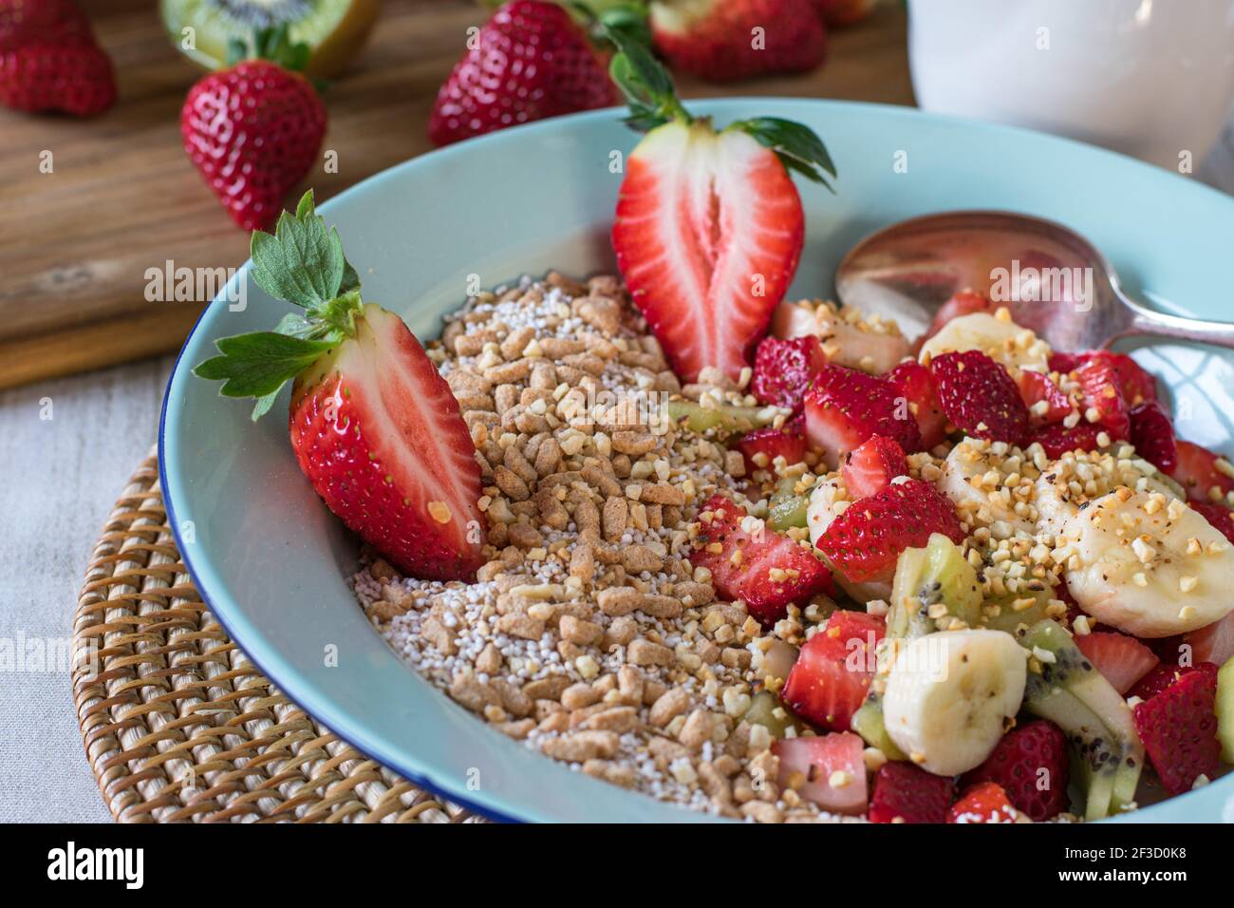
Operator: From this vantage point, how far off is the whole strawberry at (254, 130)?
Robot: Around 49.3 cm.
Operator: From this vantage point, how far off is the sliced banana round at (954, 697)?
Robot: Around 35.4 cm.
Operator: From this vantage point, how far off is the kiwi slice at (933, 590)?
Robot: Around 37.4 cm.
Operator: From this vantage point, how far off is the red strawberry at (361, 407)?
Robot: Around 36.8 cm.
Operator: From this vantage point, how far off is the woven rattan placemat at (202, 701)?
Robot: Around 38.6 cm.
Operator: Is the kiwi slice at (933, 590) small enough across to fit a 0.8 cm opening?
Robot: No.
